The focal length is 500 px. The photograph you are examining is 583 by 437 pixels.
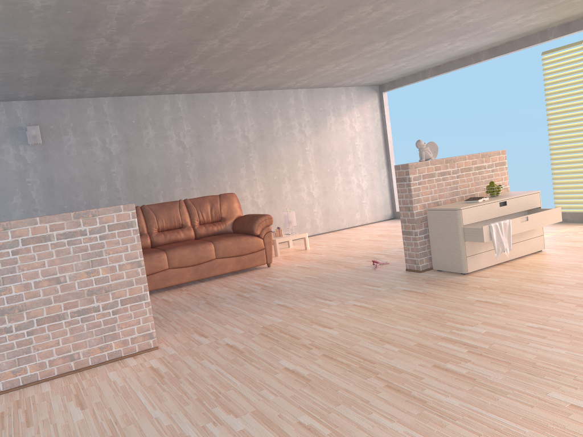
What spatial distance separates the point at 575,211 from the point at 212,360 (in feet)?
17.5

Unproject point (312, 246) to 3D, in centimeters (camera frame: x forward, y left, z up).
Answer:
(743, -31, -41)

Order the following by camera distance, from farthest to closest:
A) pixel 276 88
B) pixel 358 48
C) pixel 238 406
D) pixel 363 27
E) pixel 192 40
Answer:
1. pixel 276 88
2. pixel 358 48
3. pixel 363 27
4. pixel 192 40
5. pixel 238 406

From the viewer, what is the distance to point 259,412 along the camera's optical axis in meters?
2.44

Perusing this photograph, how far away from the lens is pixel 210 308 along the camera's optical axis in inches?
180

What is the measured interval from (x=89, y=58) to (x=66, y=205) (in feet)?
8.09

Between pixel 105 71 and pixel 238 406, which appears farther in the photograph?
pixel 105 71

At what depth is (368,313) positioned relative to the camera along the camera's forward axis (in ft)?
12.4

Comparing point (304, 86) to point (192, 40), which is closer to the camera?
point (192, 40)

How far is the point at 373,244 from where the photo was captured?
690 centimetres

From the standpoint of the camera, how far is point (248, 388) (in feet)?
8.96

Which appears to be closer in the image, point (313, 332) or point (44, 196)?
point (313, 332)

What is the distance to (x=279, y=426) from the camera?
228 cm

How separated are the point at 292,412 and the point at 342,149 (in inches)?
270

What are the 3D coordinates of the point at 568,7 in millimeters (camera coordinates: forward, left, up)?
(5385, -2954, 2256)

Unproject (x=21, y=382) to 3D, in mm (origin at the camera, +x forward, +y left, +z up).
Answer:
(3199, 1711, -1037)

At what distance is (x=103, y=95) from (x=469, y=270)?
5.15 metres

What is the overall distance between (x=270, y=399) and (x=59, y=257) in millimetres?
1717

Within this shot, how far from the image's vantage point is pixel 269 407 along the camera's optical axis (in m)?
2.48

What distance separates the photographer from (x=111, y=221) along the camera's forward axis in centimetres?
345

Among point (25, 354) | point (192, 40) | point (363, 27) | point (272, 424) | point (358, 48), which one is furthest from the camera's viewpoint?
point (358, 48)

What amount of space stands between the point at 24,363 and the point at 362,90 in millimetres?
7302

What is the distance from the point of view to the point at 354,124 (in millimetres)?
8971
